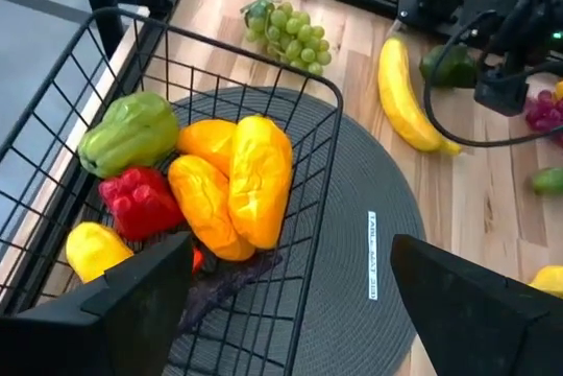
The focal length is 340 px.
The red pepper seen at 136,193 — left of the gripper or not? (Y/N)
Y.
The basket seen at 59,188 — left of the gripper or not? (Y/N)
Y.
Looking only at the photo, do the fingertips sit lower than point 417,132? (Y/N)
Y.
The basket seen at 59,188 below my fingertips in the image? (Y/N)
N.
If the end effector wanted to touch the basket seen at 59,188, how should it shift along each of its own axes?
8.4 in to the left / 2.1 in down / 8.2 in forward.
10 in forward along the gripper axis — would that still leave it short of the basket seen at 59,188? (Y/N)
N.
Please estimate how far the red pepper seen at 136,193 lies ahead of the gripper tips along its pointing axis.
6.5 in.
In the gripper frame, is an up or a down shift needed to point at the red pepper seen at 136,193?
Down.
